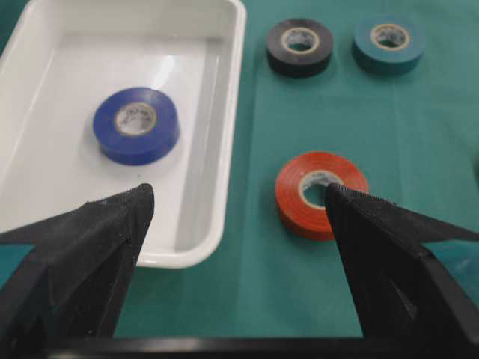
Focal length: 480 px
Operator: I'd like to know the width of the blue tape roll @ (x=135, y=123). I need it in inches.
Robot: I'd put it at 2.8 in.
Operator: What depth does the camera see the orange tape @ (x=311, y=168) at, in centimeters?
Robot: I'd say 39.2 cm.
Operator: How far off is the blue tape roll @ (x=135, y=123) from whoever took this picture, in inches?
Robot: Somewhere near 17.1 in.
